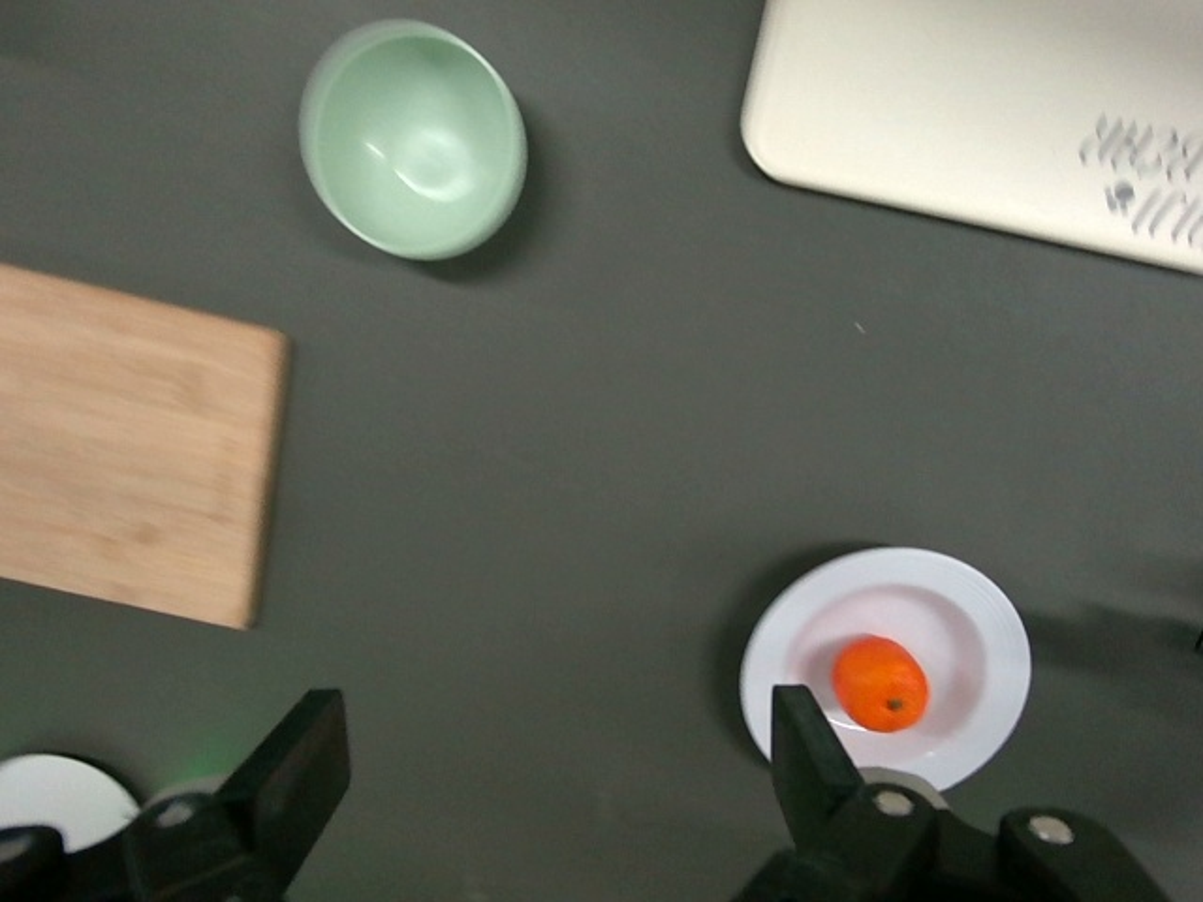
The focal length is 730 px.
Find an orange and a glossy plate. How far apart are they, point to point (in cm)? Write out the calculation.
Orange: pixel (878, 681), depth: about 53.1 cm
Glossy plate: pixel (921, 600), depth: about 55.8 cm
Gap across the image: about 6.9 cm
Depth gap = 55.8 - 53.1 = 2.7 cm
Straight-line distance = sqrt(gap across the image^2 + depth gap^2) = sqrt(6.9^2 + 2.7^2) = 7.4 cm
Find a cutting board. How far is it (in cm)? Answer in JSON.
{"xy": [140, 404], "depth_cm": 53.5}
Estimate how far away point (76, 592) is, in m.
0.57
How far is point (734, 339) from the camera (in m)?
0.53
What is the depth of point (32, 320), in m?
0.52
